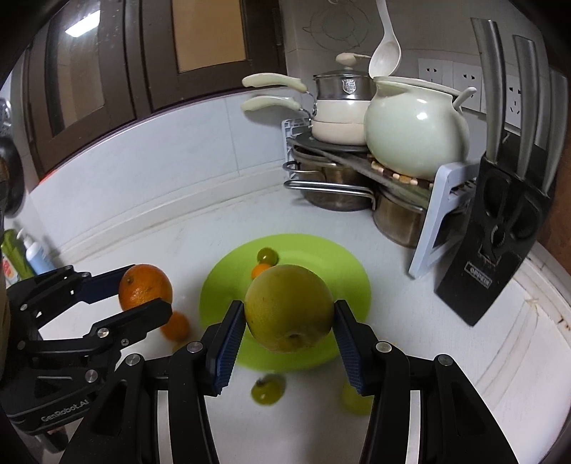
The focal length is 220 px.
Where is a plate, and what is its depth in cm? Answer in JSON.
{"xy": [343, 264], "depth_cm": 29.9}
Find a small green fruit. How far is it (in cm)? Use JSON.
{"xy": [268, 391], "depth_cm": 17.2}
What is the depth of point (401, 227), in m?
0.320
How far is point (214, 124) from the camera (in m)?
0.418
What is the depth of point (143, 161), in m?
0.389
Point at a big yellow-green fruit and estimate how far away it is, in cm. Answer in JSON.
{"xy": [289, 312], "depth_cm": 9.8}
